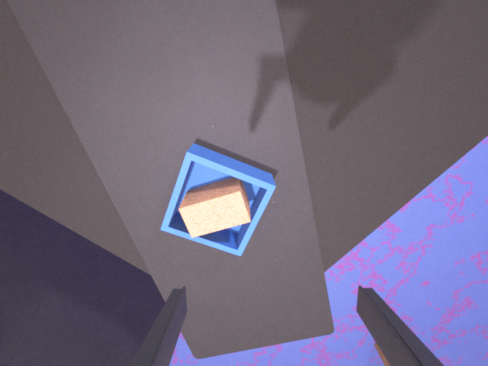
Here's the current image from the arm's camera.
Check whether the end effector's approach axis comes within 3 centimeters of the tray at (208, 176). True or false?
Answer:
False
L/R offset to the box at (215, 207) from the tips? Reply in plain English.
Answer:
The left/right displacement of the box at (215, 207) relative to the tool tip is 4.4 centimeters left.
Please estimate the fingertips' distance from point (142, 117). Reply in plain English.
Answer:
The Euclidean distance from the gripper fingertips to point (142, 117) is 25.5 centimeters.
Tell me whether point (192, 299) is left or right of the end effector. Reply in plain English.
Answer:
In this image, point (192, 299) sits on the gripper's left.
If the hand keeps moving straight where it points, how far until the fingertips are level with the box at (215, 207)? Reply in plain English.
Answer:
Looking down the gripper's axis, the fingertips are behind the box at (215, 207) by 16.6 centimeters.
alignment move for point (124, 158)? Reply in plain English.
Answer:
For the TCP to aim directly at point (124, 158), the required in-plane correction is 16.1 centimeters left and 3.6 centimeters up.
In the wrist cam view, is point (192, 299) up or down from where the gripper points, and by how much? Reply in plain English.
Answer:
Seen from the wrist camera, point (192, 299) sits off the gripper axis vertically, at 19.2 centimeters down.
